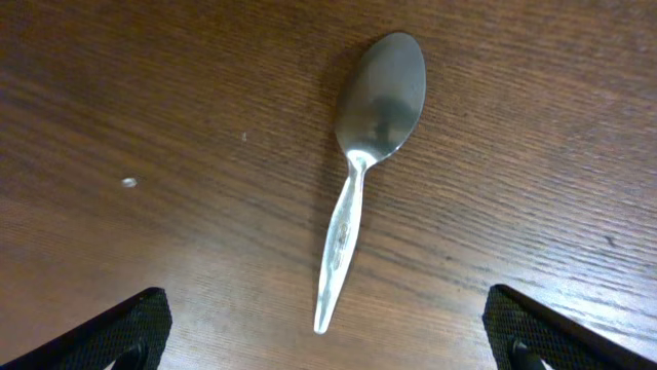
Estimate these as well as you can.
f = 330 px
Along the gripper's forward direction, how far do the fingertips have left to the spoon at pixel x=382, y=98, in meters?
0.042m ahead.

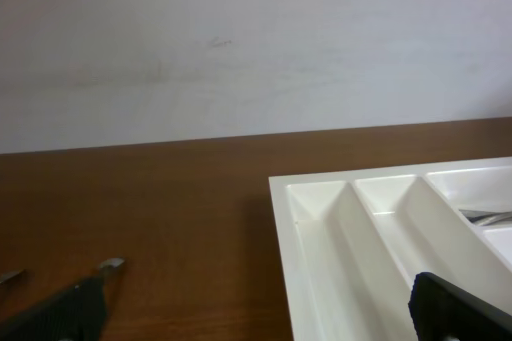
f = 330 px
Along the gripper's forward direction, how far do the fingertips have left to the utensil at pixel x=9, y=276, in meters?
0.183m ahead.

